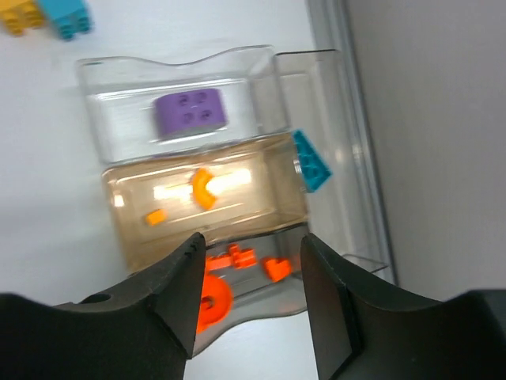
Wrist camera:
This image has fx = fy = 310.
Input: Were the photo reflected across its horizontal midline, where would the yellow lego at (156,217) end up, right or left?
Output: left
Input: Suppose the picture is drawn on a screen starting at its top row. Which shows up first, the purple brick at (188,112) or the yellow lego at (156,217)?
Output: the purple brick
